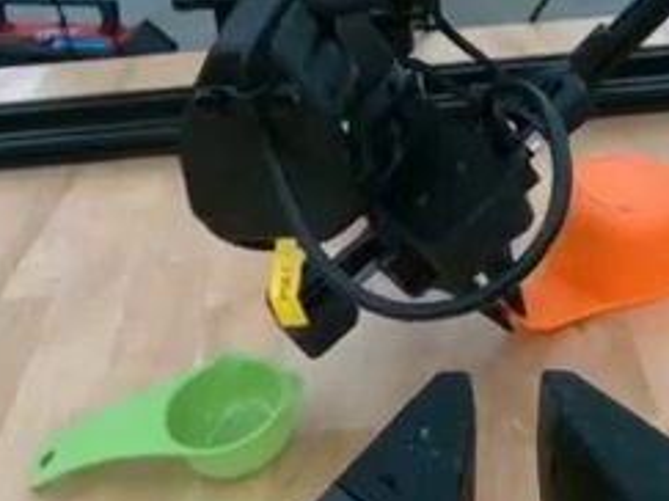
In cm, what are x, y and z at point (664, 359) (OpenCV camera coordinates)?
(17.2, 5.7, 44.9)

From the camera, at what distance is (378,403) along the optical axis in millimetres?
452

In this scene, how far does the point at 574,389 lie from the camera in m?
0.097

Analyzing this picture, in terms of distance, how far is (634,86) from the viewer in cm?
65.4

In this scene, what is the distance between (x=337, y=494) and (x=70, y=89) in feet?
2.433

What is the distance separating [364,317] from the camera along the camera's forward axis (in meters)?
0.507

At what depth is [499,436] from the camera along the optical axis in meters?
0.424

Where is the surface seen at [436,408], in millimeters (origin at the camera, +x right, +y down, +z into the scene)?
(11, 17, 92)

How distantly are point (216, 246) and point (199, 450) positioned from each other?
20.0 centimetres

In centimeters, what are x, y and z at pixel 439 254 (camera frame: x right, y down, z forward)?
(4.2, 0.2, 35.2)

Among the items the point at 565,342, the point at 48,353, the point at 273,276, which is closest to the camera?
the point at 273,276

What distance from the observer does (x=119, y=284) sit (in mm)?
561

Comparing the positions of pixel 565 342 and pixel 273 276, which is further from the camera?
pixel 565 342

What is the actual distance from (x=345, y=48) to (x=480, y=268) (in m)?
0.102

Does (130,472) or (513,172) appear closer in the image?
(513,172)

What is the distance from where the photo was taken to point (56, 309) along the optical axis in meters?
0.548

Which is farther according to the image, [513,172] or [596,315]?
[596,315]

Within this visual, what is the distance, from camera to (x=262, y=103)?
11.41 inches

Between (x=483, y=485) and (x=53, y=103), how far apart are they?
1.618ft

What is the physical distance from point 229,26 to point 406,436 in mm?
241

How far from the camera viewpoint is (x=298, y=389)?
0.422m

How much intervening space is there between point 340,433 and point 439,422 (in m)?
0.359

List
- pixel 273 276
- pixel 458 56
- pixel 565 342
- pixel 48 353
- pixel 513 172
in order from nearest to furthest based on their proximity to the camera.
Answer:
pixel 513 172 → pixel 273 276 → pixel 565 342 → pixel 48 353 → pixel 458 56
